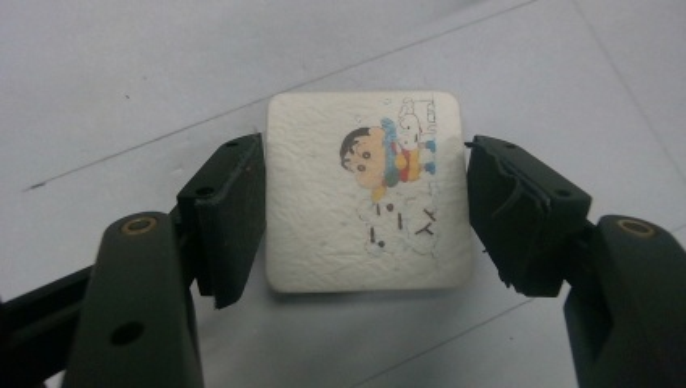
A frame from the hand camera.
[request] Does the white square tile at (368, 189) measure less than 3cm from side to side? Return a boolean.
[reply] false
